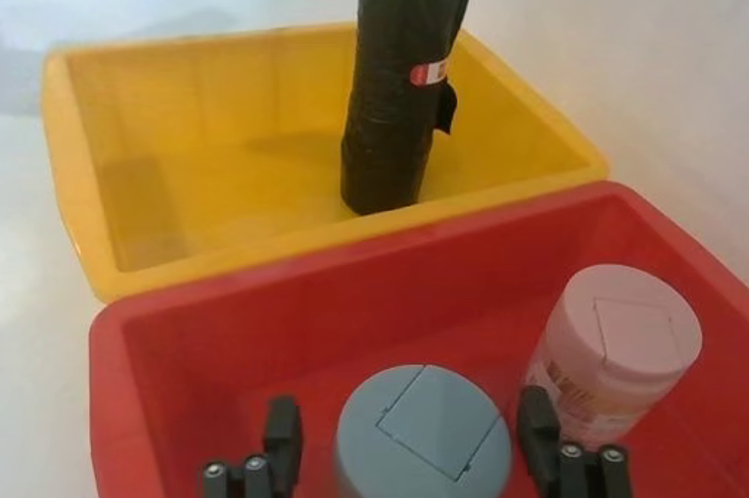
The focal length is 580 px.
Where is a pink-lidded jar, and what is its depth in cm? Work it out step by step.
Position in the image: (623, 336)
Edge pixels: (557, 302), (656, 402)
Apparent span = √((656 - 557)² + (402 - 302)²) = 141 px
True span ≈ 4.7 cm
Depth = focal length × true span / apparent span = 580 × 4.7 / 141 = 19.3 cm
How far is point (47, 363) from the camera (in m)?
0.253
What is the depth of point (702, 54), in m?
0.294
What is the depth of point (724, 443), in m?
0.244
